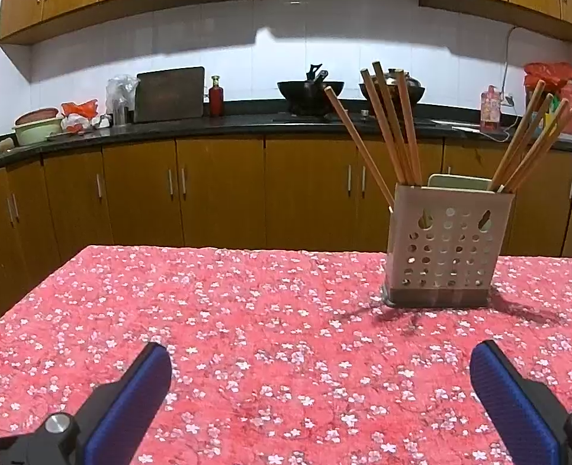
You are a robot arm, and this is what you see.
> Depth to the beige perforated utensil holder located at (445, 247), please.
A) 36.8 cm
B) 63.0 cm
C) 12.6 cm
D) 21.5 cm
A
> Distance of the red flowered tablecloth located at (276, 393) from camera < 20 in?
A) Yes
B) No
A
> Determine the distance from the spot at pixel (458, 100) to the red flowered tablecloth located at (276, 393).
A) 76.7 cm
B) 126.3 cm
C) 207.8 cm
C
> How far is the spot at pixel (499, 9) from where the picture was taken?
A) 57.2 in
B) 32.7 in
A
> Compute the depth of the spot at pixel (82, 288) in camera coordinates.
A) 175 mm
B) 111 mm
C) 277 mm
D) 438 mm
D
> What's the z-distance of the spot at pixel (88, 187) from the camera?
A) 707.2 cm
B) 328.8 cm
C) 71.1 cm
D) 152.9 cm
D
